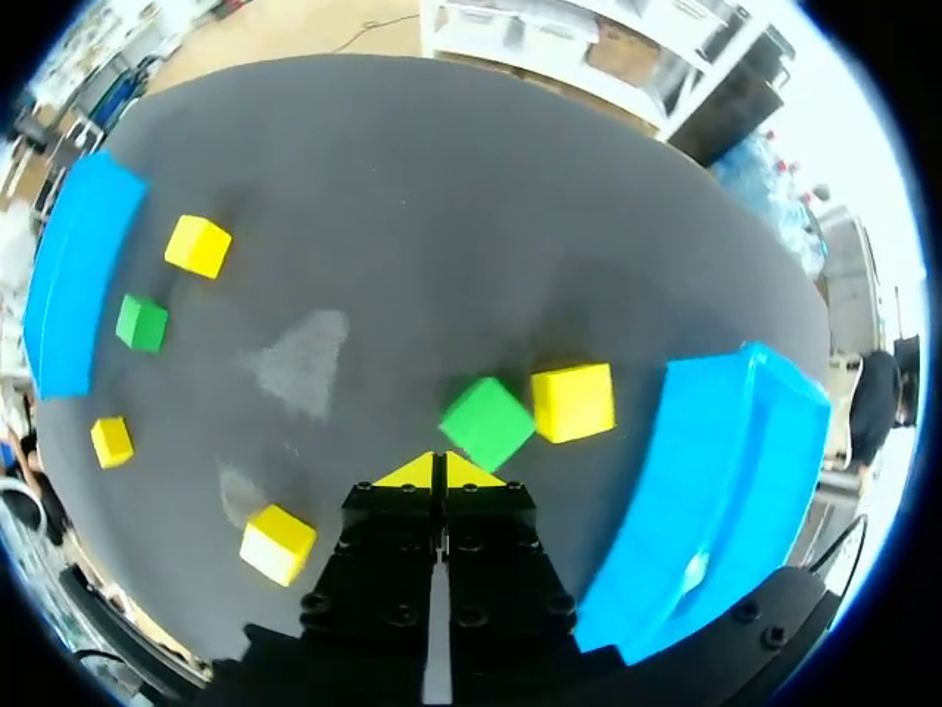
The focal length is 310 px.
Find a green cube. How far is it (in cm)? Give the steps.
Location: (486, 423)
Opposite edges: (460, 396), (515, 451)
Size in pixels = √((515 - 460)² + (451 - 396)²) = 78 px
Physical size ≈ 3.2 cm
Distance = focal length · physical size / size in pixels = 310 · 3.2 / 78 = 12.7 cm
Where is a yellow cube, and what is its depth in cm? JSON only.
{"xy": [574, 401], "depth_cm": 12.0}
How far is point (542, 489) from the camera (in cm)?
14.5
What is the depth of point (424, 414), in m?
0.149
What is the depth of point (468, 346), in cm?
15.2
